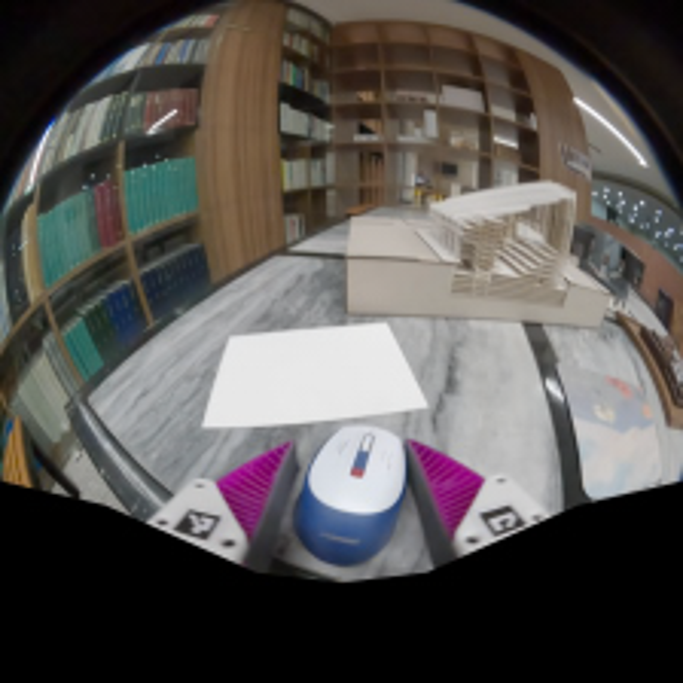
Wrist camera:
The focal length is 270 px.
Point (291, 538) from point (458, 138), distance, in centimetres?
Approximately 429.0 centimetres.
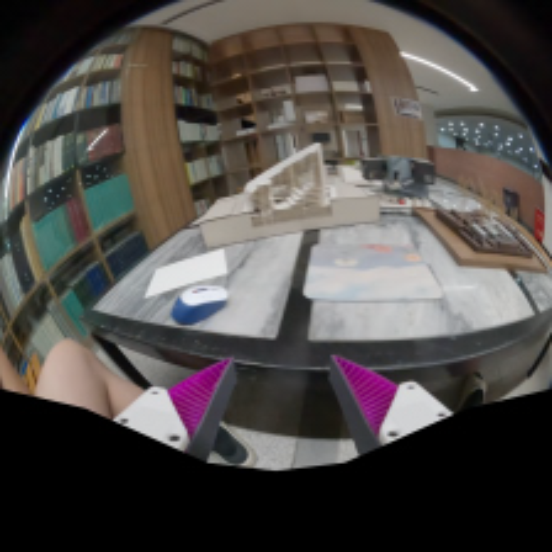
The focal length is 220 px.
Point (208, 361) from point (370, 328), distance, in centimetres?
Approximately 23.3 centimetres.
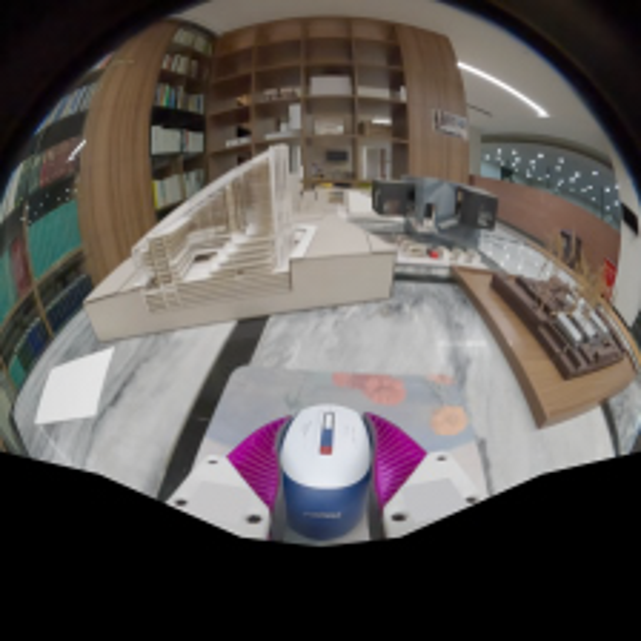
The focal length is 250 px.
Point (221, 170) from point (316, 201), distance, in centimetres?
Approximately 209.1 centimetres.
